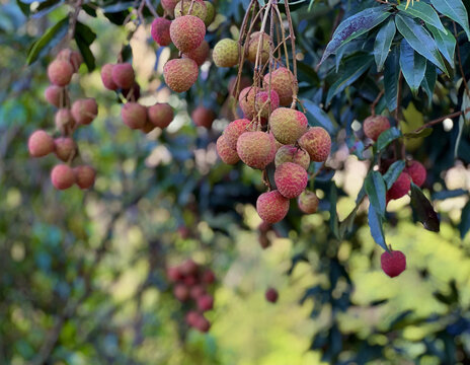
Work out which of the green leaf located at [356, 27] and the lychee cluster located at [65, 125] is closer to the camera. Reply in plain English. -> Pretty sure it's the green leaf.
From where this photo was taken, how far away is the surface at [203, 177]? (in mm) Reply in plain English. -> Looks like 1665 mm.
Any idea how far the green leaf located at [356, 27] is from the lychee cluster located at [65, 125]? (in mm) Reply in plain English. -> Somewhere around 450 mm.
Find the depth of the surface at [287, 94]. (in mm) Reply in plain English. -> Roughly 848 mm from the viewpoint.
